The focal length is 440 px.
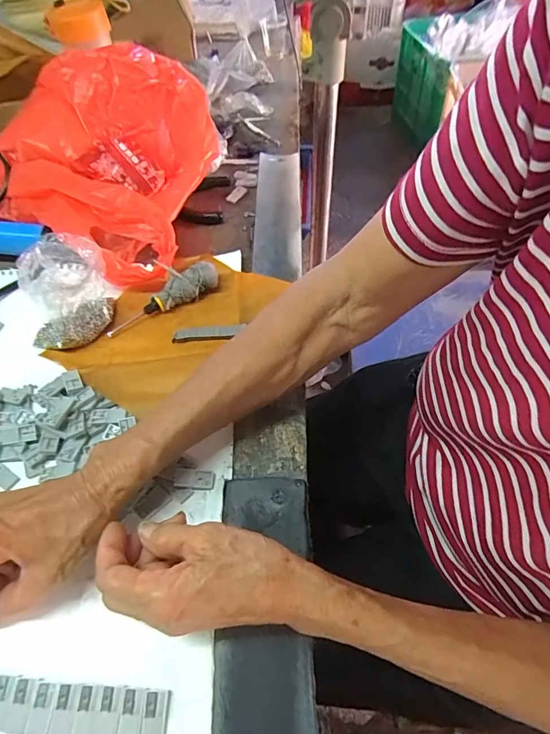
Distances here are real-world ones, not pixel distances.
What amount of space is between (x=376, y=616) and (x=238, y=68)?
0.835 metres

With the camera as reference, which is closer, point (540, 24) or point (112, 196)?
point (540, 24)

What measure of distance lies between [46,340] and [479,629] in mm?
414

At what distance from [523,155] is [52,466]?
35.9cm

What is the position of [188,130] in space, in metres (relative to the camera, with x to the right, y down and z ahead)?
(-0.102, -0.273, 0.542)

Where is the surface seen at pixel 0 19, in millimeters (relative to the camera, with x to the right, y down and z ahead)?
(-437, -547, 753)

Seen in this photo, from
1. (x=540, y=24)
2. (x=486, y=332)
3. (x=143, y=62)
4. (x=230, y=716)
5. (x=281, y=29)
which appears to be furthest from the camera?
(x=281, y=29)

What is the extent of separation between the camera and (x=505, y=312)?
24.6cm

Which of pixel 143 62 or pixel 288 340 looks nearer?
pixel 288 340

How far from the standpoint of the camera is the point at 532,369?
0.235 meters

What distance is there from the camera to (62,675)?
243mm

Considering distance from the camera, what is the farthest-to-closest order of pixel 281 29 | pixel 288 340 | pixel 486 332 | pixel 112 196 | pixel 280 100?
pixel 281 29 > pixel 280 100 > pixel 112 196 > pixel 288 340 > pixel 486 332

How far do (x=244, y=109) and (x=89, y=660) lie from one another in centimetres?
72.5

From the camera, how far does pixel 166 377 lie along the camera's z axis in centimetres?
36.2

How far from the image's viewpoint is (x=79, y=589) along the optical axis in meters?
0.273

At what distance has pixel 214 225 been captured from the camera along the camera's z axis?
535 millimetres

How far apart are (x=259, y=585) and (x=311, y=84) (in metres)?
0.799

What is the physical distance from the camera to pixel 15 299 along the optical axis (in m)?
0.468

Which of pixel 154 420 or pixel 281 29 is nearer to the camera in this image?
pixel 154 420

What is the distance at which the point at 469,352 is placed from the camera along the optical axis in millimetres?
287

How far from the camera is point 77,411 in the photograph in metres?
0.351

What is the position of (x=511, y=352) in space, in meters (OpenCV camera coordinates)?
(0.133, -0.006, 0.247)

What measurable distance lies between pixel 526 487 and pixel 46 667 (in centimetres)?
31.0
